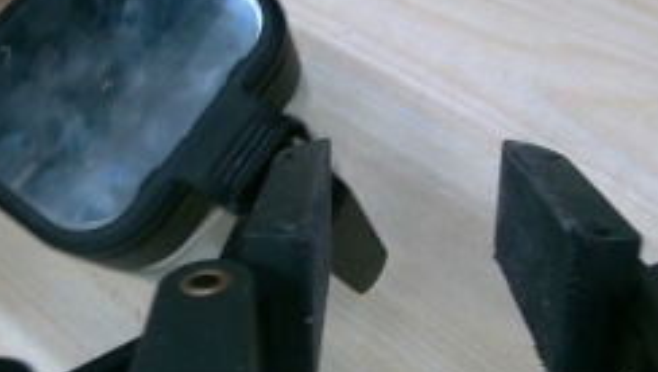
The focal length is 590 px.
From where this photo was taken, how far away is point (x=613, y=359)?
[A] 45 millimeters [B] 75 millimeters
B
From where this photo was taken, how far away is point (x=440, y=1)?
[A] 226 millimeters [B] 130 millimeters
A
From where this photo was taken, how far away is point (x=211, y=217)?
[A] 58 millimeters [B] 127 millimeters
B
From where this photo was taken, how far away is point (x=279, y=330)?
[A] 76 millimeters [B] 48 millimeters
A
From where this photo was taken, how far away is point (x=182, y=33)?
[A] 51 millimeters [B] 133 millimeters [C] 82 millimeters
B
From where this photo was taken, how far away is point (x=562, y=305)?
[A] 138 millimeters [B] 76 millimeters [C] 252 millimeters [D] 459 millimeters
B
